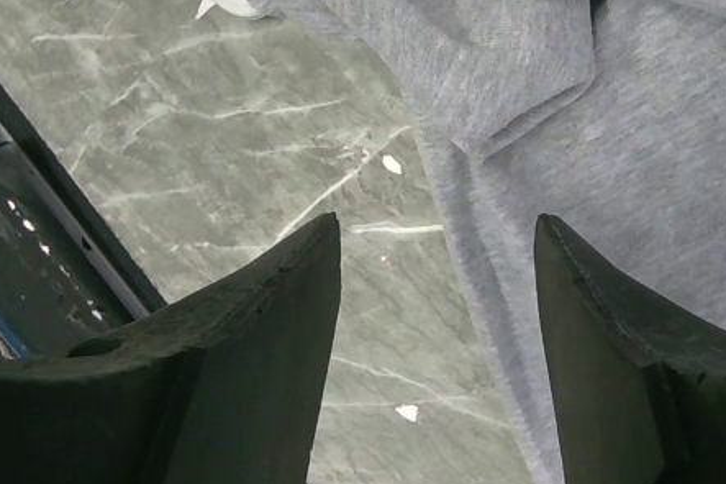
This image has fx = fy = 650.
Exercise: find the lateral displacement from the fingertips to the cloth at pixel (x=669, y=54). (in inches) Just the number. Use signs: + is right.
2.6

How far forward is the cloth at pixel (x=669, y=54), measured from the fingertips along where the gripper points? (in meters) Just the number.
0.062

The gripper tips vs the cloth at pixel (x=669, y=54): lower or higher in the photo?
lower

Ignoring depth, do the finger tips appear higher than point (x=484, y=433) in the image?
yes

